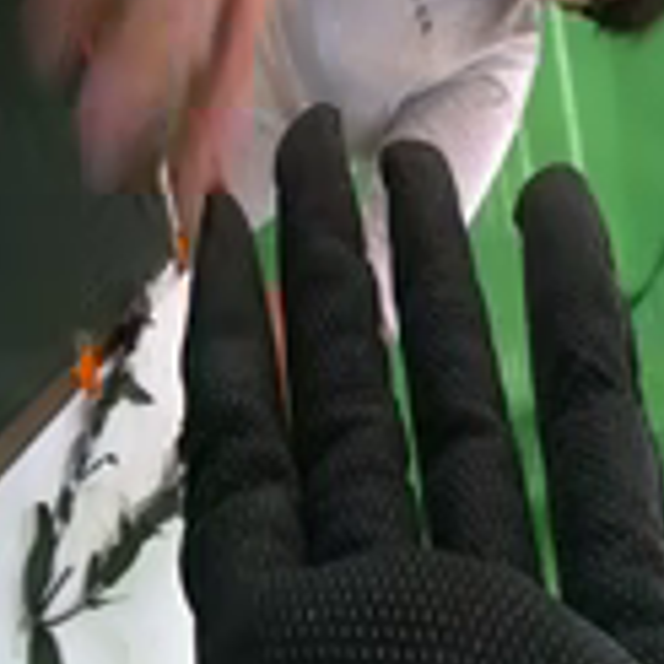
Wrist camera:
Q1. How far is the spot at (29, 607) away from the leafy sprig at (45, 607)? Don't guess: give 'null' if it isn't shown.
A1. Roughly 0.2 inches

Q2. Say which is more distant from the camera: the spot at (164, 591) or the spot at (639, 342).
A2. The spot at (639, 342)

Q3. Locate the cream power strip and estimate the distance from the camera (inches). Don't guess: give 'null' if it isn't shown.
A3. null

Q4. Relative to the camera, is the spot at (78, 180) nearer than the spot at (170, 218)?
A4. Yes

